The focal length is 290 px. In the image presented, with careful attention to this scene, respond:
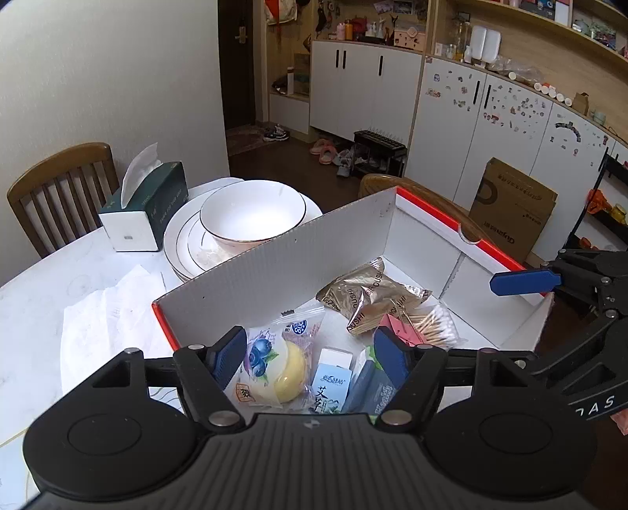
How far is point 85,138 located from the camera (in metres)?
0.737

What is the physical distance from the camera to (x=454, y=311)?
320mm

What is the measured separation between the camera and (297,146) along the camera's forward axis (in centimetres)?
252.6

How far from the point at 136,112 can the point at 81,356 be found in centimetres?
94.6

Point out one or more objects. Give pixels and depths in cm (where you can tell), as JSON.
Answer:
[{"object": "pink binder clip", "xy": [397, 328]}, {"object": "green tissue box", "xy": [145, 208], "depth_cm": 33.7}, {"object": "blueberry cake packet", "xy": [275, 361], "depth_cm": 22.1}, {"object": "small blue-white box", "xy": [332, 385], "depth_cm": 22.8}]

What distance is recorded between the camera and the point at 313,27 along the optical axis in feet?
6.030

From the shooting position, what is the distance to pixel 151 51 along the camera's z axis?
720 mm

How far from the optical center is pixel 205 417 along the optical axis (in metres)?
0.058

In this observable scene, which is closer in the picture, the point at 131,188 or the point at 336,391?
the point at 336,391

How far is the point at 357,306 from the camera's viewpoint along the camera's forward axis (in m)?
0.279

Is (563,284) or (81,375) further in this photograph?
(81,375)

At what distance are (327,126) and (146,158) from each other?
215.8 centimetres

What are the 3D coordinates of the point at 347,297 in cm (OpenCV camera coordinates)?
(3.6, 3.6, 29.0)

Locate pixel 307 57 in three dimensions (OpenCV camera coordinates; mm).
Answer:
(-26, -1746, 2086)

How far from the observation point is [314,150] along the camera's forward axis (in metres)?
2.333

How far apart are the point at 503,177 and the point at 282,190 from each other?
57.12 inches

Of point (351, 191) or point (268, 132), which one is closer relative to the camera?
point (351, 191)

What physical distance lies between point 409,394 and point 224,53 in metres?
3.030
